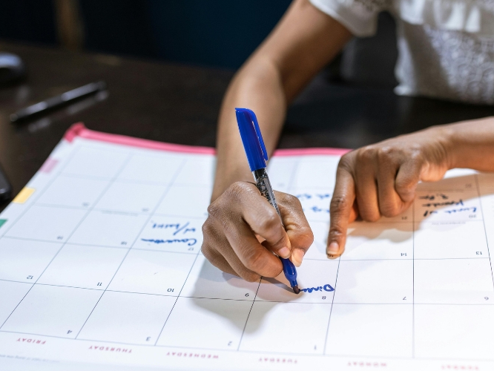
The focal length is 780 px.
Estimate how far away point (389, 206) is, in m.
0.708
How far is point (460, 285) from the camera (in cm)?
62.6
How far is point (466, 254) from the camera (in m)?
0.657
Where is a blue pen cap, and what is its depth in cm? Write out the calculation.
Position in the image: (251, 139)
Endpoints: (242, 108), (260, 168)
Size in the image = sqrt((260 - 242)**2 + (168 - 108)**2) = 63 px
Physical size ~ 5.1 cm
Depth = focal length * physical size / size in the image = 780 * 5.1 / 63 = 63.1 cm
